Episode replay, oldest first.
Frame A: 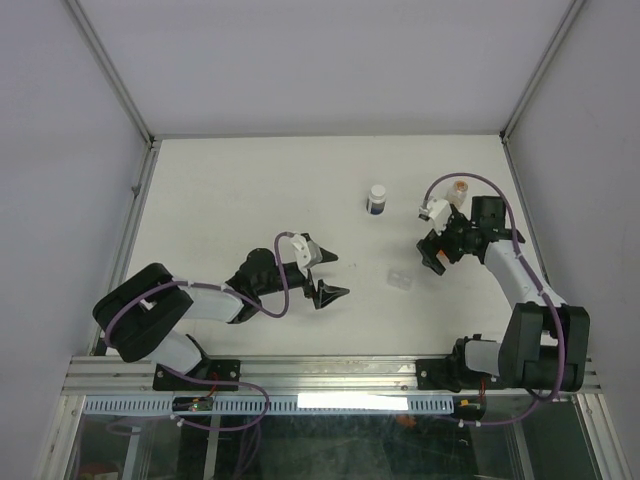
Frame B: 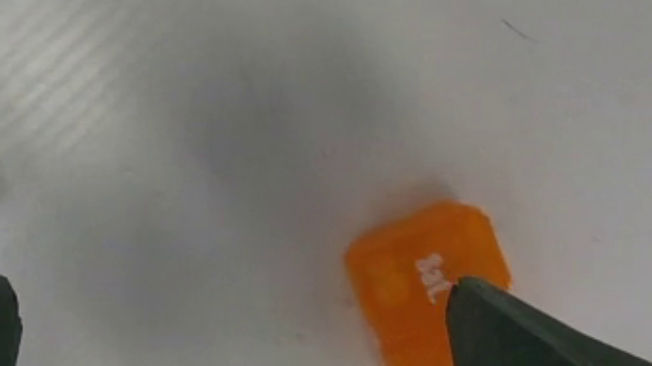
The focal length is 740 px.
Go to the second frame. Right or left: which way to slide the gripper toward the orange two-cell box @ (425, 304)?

Right.

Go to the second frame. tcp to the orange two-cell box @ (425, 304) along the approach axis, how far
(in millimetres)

Approx. 24 mm.

